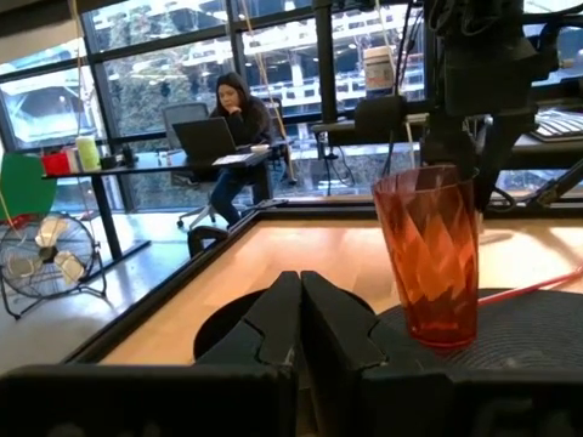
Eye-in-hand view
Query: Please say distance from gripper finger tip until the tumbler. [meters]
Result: 0.269
